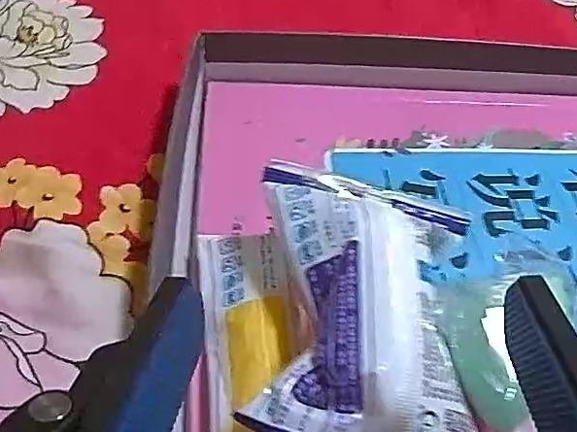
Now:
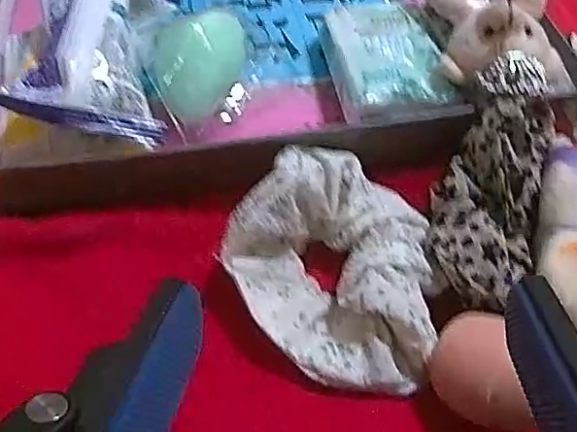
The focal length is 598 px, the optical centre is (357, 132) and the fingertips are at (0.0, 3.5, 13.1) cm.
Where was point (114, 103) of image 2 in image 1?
out of view
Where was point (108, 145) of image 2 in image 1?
out of view
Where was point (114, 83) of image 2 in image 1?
[444, 409]
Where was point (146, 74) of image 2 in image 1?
[462, 375]
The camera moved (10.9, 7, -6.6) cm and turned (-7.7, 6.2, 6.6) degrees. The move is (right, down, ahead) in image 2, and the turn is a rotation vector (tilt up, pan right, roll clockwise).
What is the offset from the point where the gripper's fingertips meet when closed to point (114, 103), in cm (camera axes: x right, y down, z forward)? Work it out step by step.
In image 1: out of view, so can't triangulate
Estimated depth ≈ 21.9 cm
Right of the camera ≈ -9.5 cm
Down from the camera ≈ -1.1 cm
Offset = (right, down, depth) - fingertips = (-9.5, -1.1, 21.9) - (0.0, 3.5, 13.1) = (-9.5, -4.6, 8.8) cm
Between the fingers? no
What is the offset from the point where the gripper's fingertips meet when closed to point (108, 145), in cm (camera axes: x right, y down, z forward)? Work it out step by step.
In image 1: out of view, so can't triangulate
Estimated depth ≈ 22.9 cm
Right of the camera ≈ -10.2 cm
Down from the camera ≈ 0.5 cm
Offset = (right, down, depth) - fingertips = (-10.2, 0.5, 22.9) - (0.0, 3.5, 13.1) = (-10.2, -3.0, 9.8) cm
Between the fingers? no
